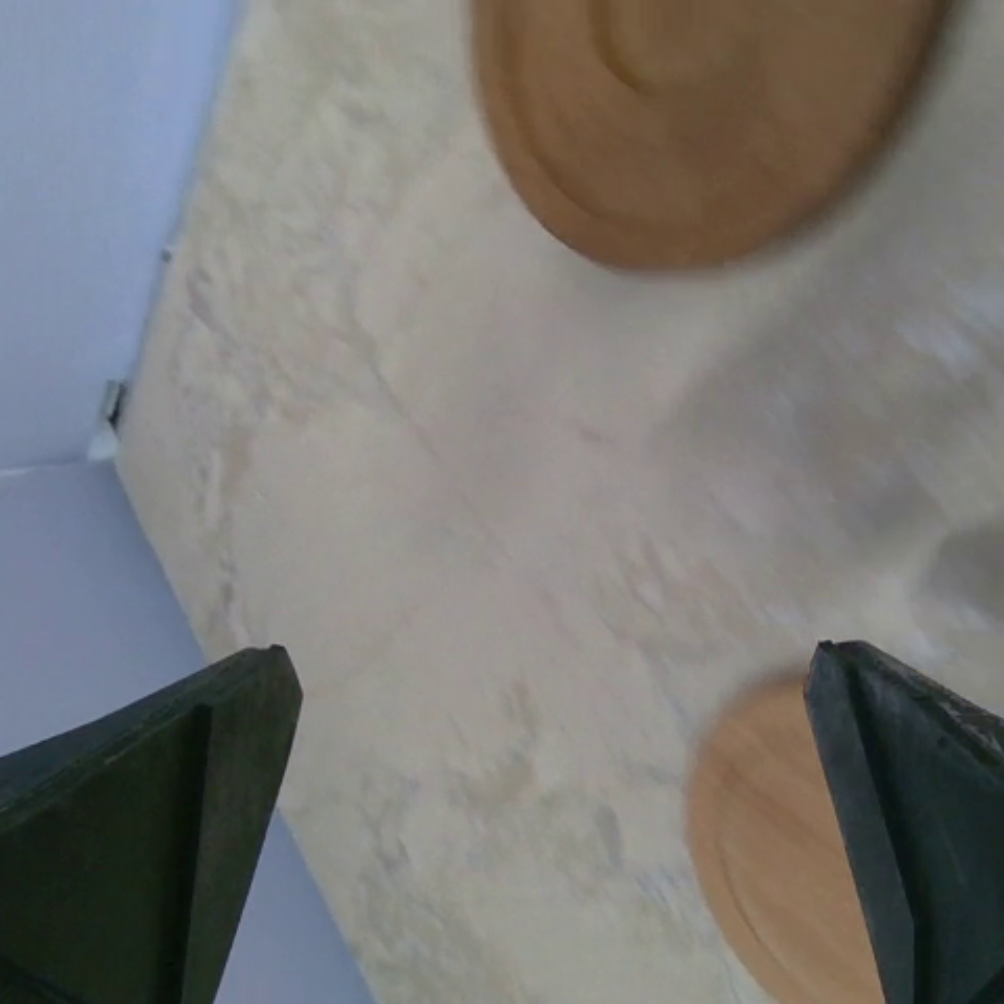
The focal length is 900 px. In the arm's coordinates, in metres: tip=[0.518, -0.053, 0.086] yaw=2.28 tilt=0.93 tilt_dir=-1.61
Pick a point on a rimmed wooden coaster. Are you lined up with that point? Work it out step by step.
Rimmed wooden coaster: at (691, 116)
Going straight down, the gripper lands at: (771, 576)
Error right in the image ≈ -0.015 m
Error up in the image ≈ 0.092 m
Image right, in the arm's axes = (cos(yaw), sin(yaw)) = (cos(2.28), sin(2.28)) = (-0.651, 0.759)
Image up, in the arm's axes = (-sin(yaw), cos(yaw)) = (-0.759, -0.651)
Move = error right × image right + error up × image up = -0.015 × (-0.651, 0.759) + 0.092 × (-0.759, -0.651) = (-0.060, -0.071) m
Goal = tip + move = (0.518, -0.053) + (-0.060, -0.071) = (0.458, -0.124) m
Length of the move = √((-0.060)² + (-0.071)²) = 0.093 m
Lined up (within 0.02 m)? 0.093 ≥ 0.02, so no
